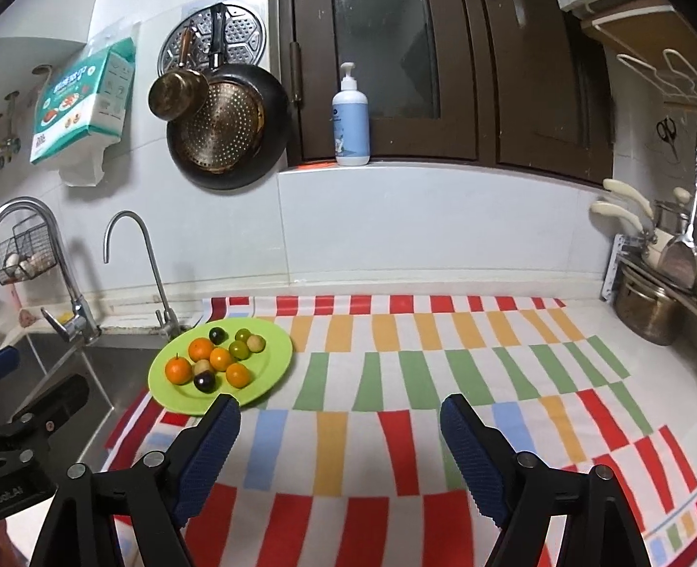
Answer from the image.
Input: depth from camera for the surface at x=488, y=373
(in cm)
Output: About 36.5 cm.
Input: Could you figure out which of the surface at x=503, y=100 and the surface at x=361, y=529 is farther away?
Output: The surface at x=503, y=100.
Input: camera to the surface at x=202, y=466 distance pls
(in cm)
Output: About 7.0 cm.
